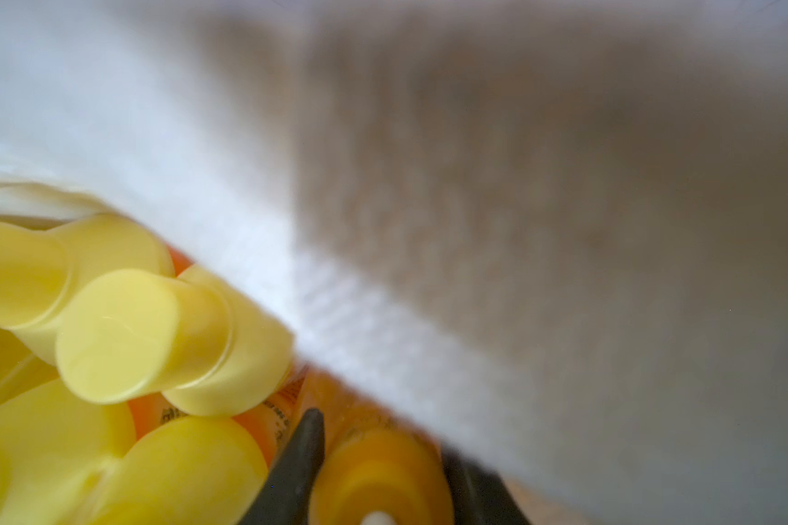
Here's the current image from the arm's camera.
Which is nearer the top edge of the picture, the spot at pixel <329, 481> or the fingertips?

the fingertips

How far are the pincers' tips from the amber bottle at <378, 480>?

31 millimetres

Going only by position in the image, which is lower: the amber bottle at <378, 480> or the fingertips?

the amber bottle at <378, 480>

